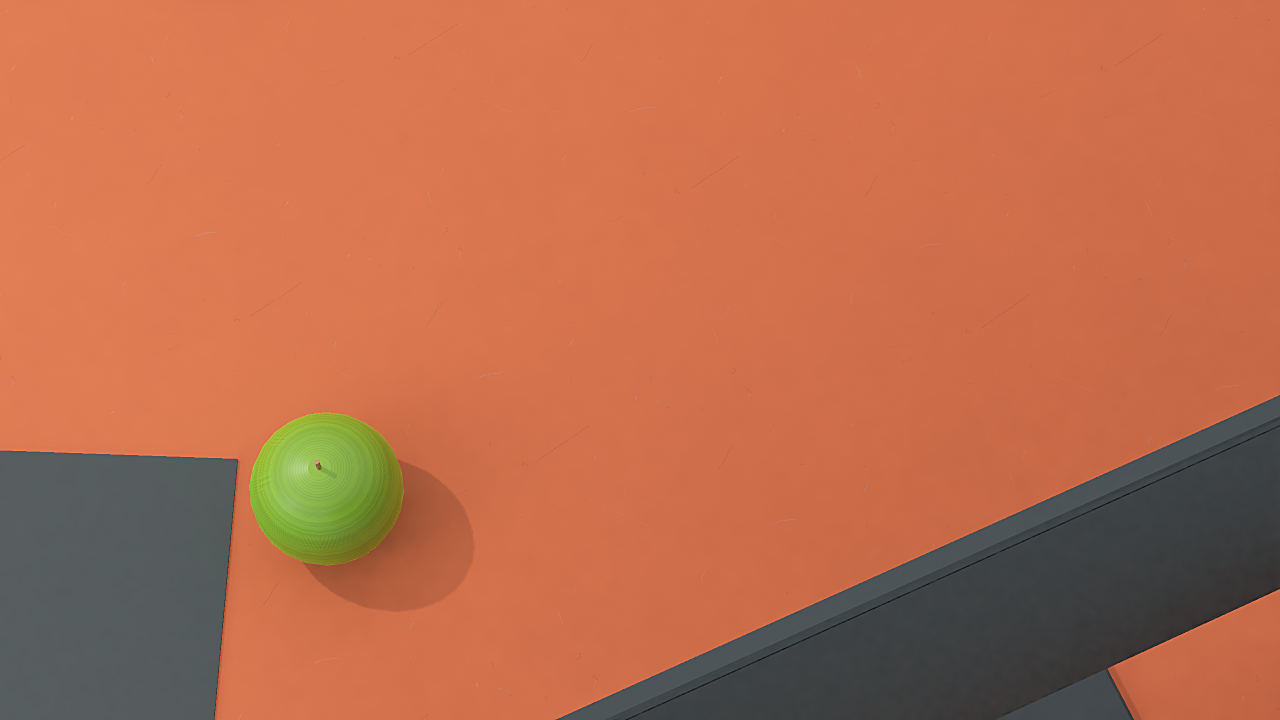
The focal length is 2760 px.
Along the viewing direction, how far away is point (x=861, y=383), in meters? 1.46 m
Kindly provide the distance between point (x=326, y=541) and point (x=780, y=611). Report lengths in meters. 0.24 m
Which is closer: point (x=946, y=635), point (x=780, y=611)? point (x=946, y=635)
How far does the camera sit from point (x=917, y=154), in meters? 1.51 m
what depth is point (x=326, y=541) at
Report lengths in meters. 1.38 m
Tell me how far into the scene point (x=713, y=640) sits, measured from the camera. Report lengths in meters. 1.41 m
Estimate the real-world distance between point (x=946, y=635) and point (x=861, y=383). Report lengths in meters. 0.43 m
